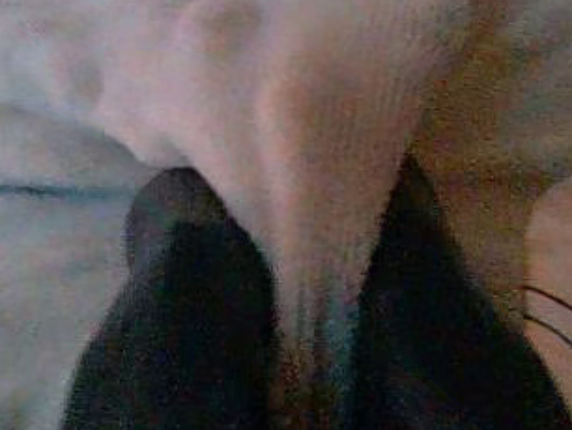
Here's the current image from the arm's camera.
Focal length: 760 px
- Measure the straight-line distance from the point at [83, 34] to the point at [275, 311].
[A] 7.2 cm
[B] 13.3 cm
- A
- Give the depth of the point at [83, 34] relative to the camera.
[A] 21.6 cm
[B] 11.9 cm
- B
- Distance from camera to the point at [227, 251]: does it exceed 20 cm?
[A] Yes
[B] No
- B
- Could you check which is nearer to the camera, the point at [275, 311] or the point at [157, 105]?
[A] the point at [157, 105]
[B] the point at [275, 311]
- B
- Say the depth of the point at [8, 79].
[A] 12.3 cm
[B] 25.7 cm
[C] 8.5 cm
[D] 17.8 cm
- A
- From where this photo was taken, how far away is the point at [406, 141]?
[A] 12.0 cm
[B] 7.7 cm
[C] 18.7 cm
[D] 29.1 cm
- B
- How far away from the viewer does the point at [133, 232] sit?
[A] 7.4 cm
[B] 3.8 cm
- A
